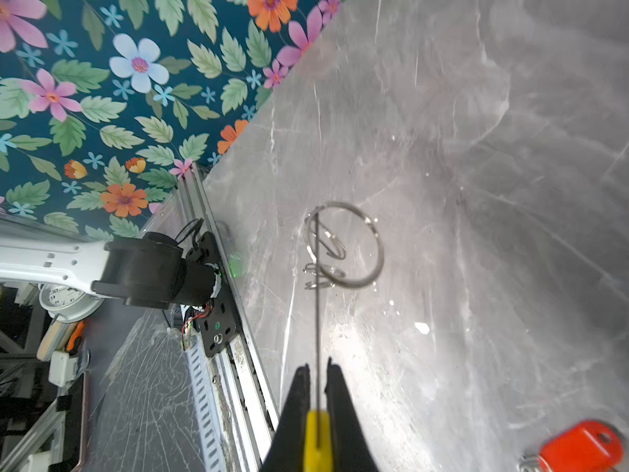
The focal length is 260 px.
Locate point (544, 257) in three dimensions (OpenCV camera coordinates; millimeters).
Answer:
(190, 17, 218)

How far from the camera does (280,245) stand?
1.276 ft

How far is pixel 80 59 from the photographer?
0.43 metres

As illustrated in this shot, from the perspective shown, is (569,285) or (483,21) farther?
(483,21)

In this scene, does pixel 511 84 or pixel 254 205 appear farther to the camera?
pixel 254 205

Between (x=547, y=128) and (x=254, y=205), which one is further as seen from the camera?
(x=254, y=205)

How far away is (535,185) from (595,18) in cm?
17.1

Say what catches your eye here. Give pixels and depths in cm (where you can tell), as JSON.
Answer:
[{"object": "red-tagged key", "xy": [580, 445], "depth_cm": 17.7}, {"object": "silver split ring", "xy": [346, 245]}]

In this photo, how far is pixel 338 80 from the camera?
42.6 cm

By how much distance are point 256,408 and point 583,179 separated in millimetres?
397

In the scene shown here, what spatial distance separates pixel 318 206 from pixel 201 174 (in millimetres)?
370

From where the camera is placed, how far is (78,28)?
0.41m

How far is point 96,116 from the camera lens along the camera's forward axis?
1.610 ft

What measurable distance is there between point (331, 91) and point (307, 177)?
147 millimetres

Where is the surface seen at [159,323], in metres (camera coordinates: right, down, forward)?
(-0.283, 0.149, 0.490)

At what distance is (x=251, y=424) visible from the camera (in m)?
0.33

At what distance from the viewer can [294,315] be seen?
33.9 cm

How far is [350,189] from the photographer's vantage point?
0.35m
